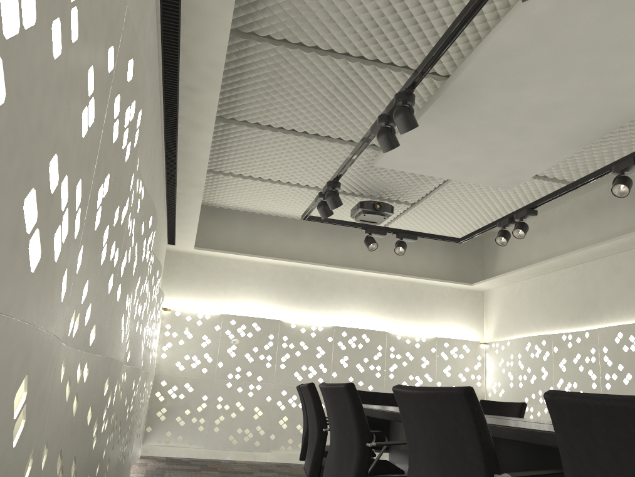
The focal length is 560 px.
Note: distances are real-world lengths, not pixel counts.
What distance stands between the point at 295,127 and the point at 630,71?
2124 mm

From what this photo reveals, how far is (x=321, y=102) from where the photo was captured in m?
3.57

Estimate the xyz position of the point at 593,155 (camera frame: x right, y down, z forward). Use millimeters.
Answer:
(1990, -595, 4015)

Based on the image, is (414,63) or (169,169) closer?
(414,63)

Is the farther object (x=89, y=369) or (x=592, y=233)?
(x=592, y=233)

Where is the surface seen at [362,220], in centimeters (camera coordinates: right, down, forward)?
(41, -16, 511)

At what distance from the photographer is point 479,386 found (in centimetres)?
620

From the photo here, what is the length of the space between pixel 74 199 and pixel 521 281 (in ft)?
18.8

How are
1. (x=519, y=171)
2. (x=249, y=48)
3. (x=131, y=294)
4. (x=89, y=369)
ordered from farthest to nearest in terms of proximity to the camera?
(x=519, y=171) > (x=249, y=48) > (x=131, y=294) > (x=89, y=369)

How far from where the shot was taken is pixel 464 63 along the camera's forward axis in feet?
8.26

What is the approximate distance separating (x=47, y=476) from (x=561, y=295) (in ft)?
16.8

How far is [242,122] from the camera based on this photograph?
13.0 ft

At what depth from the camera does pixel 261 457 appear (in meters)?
5.58

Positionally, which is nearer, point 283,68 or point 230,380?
point 283,68

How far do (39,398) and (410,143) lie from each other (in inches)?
109

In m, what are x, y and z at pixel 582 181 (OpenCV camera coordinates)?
(1.62, -0.35, 3.41)

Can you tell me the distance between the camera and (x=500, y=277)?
19.2 feet

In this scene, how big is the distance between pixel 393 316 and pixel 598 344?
222cm

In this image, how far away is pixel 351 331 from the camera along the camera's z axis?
5.97 meters

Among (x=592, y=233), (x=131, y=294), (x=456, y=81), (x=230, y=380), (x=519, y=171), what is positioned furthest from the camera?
(x=230, y=380)

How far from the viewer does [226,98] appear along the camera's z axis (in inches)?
142

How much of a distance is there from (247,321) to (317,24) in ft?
11.7

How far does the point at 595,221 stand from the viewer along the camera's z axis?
497 centimetres
